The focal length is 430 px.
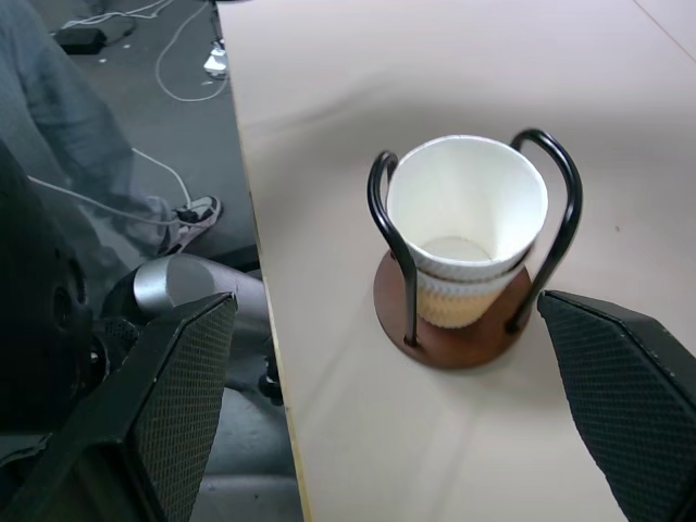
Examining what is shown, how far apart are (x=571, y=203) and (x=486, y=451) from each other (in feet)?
0.506

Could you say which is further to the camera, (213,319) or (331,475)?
(331,475)

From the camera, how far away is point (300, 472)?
0.258m

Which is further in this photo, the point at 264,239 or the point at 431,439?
the point at 264,239

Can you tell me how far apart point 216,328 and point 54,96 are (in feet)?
2.704

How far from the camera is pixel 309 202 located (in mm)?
345

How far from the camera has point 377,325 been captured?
29.3 centimetres

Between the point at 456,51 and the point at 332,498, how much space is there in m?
0.391

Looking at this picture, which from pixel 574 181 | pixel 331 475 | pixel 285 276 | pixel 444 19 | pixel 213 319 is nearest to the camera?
pixel 213 319

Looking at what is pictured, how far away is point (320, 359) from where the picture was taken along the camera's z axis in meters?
0.286

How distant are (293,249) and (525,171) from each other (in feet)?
0.586

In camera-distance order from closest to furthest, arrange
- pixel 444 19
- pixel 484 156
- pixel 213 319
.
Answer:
pixel 213 319
pixel 484 156
pixel 444 19

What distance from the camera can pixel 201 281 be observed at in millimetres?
472

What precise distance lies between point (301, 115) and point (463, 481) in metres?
0.314

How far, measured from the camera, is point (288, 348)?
0.292 m

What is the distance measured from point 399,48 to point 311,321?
0.287 meters

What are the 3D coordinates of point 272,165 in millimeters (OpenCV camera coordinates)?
(-60, -81, 366)

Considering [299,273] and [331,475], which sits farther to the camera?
[299,273]

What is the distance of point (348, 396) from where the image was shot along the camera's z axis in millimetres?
274

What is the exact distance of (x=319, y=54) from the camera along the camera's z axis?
0.425 m

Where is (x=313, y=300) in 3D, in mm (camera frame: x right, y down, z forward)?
(-21, 28, 306)

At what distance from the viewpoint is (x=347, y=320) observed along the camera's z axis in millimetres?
297

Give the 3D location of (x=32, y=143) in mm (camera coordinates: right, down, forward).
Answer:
(-501, -190, 683)
